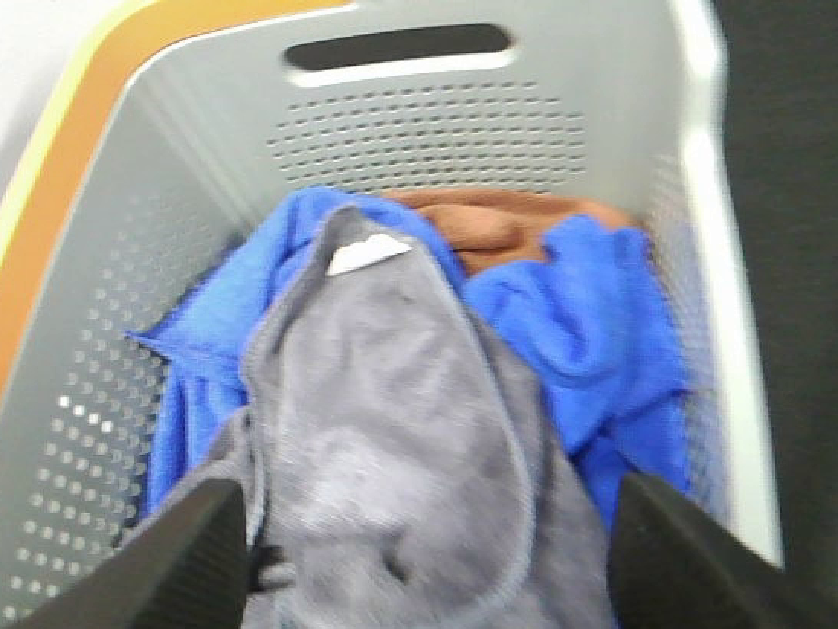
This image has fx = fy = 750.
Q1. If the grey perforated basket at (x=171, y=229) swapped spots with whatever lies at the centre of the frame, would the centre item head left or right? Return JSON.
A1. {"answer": "left"}

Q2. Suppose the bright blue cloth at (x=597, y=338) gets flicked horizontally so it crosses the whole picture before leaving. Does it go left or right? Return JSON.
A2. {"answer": "left"}

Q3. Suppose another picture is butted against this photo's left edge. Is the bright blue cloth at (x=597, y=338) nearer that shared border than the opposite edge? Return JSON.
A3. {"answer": "no"}

